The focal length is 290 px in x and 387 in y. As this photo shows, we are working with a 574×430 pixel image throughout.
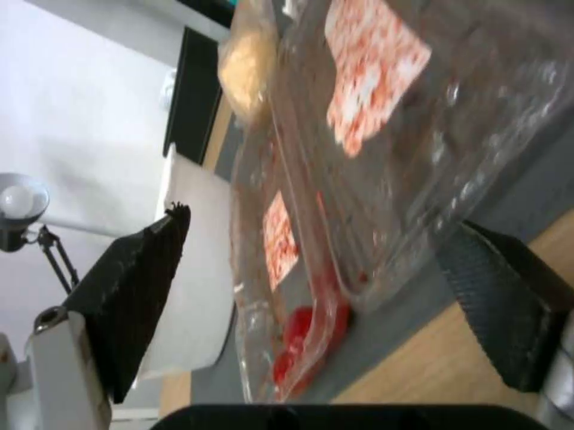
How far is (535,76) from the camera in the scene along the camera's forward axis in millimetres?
105

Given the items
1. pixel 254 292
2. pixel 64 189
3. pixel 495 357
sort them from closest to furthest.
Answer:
pixel 495 357 < pixel 254 292 < pixel 64 189

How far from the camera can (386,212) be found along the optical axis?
0.517ft

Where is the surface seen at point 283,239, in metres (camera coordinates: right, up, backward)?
(-0.003, -0.016, -0.235)

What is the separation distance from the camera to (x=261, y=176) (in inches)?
11.65

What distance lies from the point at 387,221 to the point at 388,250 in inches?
0.46

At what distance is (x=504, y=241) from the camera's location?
9.0 cm

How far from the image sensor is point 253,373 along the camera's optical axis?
20.7 cm

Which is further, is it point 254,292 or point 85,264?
point 85,264

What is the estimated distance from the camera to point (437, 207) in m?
0.132

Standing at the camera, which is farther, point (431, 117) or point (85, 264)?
point (85, 264)

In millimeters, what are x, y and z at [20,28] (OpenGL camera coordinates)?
(-573, 297, -631)

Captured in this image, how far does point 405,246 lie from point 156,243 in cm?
11.3

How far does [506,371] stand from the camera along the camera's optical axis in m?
0.083

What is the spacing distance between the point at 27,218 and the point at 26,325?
69.5cm

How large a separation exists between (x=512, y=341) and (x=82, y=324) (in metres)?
0.112

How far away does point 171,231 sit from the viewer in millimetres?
111

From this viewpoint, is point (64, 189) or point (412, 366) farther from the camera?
point (64, 189)

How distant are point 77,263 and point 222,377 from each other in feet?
3.135

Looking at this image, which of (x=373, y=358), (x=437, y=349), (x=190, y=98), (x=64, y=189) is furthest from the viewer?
(x=64, y=189)

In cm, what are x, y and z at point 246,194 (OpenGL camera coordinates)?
(-4.0, 1.4, -29.2)

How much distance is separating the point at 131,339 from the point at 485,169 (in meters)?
0.134

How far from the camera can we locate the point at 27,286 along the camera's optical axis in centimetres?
104.1
